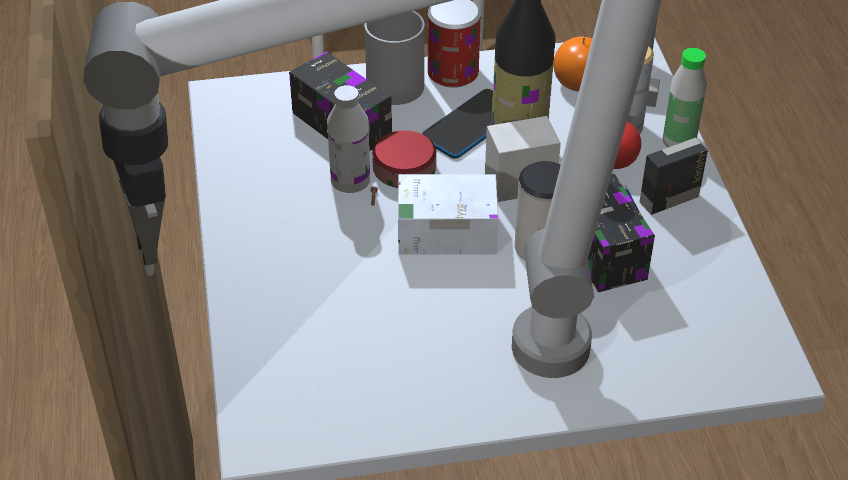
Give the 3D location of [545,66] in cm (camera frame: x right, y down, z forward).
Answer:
(15.4, -22.0, 178.0)

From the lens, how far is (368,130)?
1801 millimetres

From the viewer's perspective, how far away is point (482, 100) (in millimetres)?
1967

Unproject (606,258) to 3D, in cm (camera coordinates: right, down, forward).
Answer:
(21.8, 2.2, 167.9)

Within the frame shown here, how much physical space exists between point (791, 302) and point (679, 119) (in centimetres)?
110.1

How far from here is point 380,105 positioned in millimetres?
1864

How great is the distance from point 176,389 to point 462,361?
818 mm

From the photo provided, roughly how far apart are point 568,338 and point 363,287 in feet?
0.895

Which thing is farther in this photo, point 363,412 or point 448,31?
point 448,31

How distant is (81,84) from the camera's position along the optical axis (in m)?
1.423

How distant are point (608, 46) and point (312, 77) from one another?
66.8 centimetres

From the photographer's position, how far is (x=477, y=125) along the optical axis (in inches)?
75.96

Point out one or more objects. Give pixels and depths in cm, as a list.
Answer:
- mug [396, 58]: 191.5 cm
- box [673, 176]: 178.4 cm

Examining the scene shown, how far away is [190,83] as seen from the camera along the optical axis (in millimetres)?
2006

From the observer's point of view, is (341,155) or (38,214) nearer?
(341,155)

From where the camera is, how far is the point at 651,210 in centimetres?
181.0

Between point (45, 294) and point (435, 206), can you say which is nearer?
point (435, 206)

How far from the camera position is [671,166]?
176.8cm
